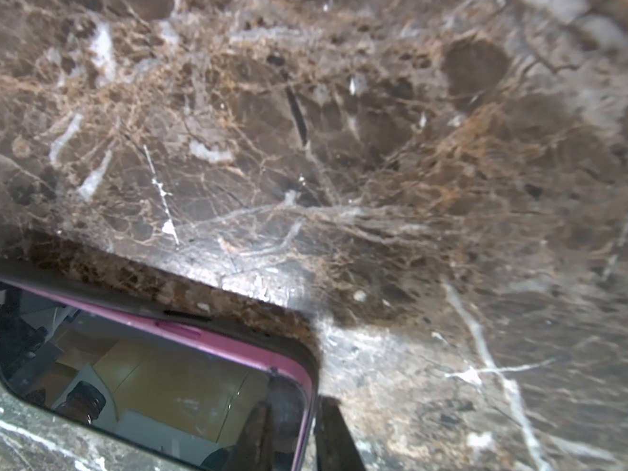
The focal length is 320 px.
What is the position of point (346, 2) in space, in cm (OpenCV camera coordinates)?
(0.8, -5.9, 8.7)

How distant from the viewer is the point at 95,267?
12.7 cm

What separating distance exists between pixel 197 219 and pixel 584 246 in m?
0.121

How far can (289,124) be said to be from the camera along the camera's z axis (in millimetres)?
99

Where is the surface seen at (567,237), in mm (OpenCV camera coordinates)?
(72, 1, 96)

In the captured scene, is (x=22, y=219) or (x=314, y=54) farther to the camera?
(x=22, y=219)

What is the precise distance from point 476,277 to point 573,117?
0.047 metres

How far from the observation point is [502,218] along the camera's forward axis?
0.097 metres

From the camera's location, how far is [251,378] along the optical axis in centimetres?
11.7

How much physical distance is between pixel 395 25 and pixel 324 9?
20 mm

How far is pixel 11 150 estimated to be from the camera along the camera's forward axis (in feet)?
0.387

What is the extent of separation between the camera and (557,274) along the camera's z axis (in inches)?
3.90

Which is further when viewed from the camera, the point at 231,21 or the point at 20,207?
the point at 20,207

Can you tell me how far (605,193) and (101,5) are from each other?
157mm

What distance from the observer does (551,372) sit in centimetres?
10.9

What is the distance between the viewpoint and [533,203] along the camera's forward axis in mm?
94

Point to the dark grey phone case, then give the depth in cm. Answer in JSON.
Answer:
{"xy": [132, 305], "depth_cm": 11.8}
